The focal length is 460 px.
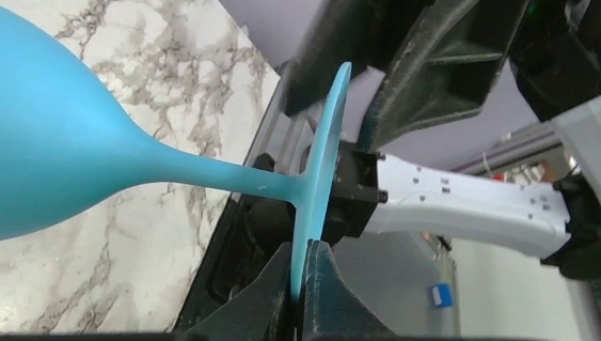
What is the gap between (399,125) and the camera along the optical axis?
0.153 metres

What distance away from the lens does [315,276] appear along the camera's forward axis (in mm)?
108

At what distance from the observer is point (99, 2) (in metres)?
0.441

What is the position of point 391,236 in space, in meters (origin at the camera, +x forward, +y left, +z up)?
(0.768, -0.153, -0.112)

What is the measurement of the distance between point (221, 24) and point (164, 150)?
497mm

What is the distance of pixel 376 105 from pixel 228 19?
0.522 m

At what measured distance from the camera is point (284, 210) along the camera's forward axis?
0.445 metres

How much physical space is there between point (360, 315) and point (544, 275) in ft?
8.440

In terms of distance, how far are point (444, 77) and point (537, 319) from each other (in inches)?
94.01

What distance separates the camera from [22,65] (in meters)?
0.123

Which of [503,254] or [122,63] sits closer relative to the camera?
[122,63]

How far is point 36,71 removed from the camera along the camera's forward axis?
124 mm

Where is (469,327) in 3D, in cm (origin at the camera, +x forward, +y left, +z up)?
(232.3, -88.0, -81.8)

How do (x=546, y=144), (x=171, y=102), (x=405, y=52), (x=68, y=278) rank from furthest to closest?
(x=546, y=144)
(x=171, y=102)
(x=68, y=278)
(x=405, y=52)

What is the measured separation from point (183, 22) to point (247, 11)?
151 mm

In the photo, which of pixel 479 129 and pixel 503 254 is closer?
pixel 479 129

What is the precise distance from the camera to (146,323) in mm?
354

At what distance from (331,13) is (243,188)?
2.49 inches

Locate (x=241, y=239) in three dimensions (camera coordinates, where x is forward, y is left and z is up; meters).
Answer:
(0.463, 0.058, -0.070)

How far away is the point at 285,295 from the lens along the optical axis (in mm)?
99

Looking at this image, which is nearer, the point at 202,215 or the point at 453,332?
the point at 202,215

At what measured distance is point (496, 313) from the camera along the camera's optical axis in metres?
2.292

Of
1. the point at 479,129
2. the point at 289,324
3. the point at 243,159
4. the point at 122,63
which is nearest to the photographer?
the point at 289,324
